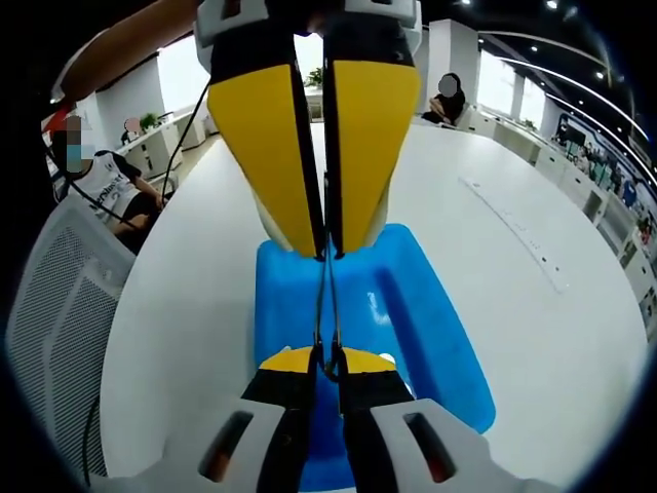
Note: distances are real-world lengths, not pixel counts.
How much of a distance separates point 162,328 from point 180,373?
5.5 cm

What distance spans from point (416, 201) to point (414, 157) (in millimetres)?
194

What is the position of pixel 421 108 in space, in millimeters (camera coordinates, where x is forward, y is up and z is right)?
(3395, 2864, 1810)

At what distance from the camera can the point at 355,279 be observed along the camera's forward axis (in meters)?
0.20

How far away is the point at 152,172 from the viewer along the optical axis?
245.7cm

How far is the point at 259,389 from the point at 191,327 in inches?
5.68

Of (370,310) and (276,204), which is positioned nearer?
(276,204)

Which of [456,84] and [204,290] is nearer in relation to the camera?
[204,290]

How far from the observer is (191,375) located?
0.13 metres

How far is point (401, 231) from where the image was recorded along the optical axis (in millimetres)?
172

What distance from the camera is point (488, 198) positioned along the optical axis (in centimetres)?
31.3

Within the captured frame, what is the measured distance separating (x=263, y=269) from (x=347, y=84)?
13.3cm

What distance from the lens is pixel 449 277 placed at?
0.20m

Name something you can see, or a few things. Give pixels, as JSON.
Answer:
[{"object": "tweezers", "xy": [335, 298]}]

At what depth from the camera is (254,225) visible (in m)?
0.26

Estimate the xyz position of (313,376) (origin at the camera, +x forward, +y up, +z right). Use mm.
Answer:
(84, -55, -8)

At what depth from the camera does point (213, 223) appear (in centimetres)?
26.9
